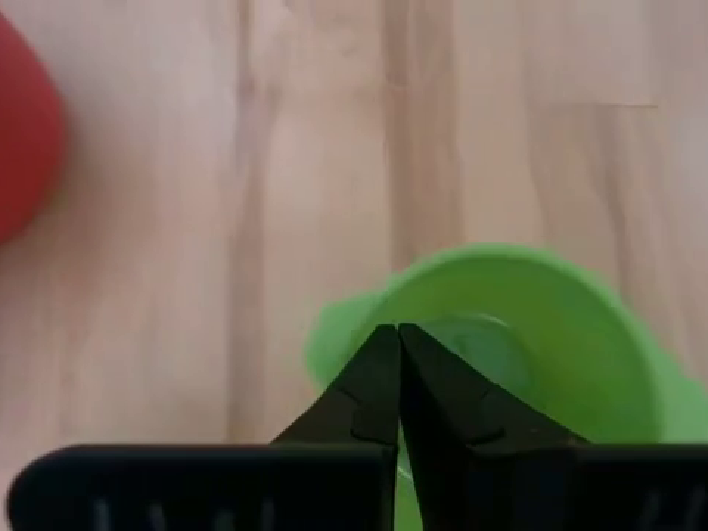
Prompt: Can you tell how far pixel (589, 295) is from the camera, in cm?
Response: 11.4 centimetres

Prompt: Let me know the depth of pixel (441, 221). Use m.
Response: 0.147 metres

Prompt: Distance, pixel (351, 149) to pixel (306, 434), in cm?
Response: 10.8 centimetres

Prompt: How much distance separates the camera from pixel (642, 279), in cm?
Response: 14.7 centimetres

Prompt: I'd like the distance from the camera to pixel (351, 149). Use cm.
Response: 15.1 centimetres

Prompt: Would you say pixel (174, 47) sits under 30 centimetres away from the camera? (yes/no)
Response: Yes

